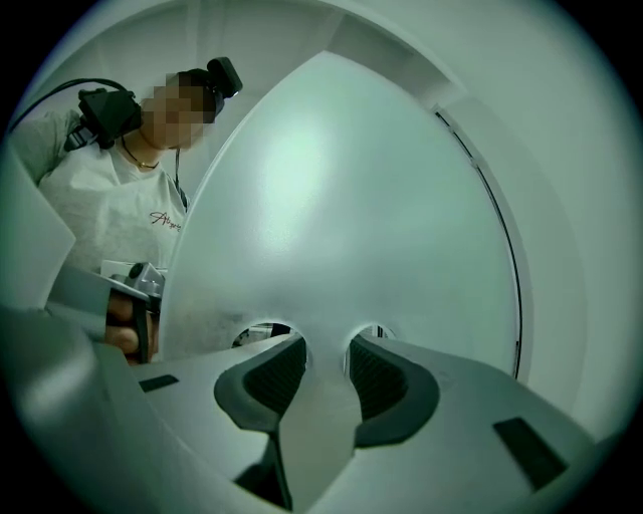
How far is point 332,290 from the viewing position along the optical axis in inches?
4.17

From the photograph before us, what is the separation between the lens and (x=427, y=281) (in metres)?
0.11

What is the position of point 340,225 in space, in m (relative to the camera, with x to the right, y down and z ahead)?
(0.013, -0.024, 0.113)

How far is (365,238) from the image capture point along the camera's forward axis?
112mm

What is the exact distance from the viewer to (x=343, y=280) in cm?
10.7

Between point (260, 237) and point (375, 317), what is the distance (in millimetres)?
105

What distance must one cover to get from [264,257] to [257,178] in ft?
0.24

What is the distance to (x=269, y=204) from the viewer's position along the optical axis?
11.7 centimetres

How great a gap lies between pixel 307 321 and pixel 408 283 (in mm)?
80

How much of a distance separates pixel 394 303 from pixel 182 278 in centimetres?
18.1

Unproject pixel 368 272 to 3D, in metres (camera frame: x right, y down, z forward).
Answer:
(0.033, 0.012, 0.108)

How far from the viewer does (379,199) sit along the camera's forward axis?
11.7 cm

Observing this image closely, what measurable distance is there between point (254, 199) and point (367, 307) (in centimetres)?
12.4

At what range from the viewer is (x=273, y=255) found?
0.11m

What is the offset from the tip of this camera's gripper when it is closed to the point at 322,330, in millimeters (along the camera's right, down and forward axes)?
(6, 0, -5)

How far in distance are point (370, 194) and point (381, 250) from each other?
0.05m

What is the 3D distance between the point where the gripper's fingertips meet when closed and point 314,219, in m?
0.08

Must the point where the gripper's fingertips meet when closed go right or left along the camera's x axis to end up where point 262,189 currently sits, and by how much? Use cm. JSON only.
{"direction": "left", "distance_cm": 4.4}

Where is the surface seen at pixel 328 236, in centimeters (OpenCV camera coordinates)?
(0.4, -1.5, 11.2)

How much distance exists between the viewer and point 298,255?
110mm

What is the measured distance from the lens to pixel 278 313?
10.4 centimetres
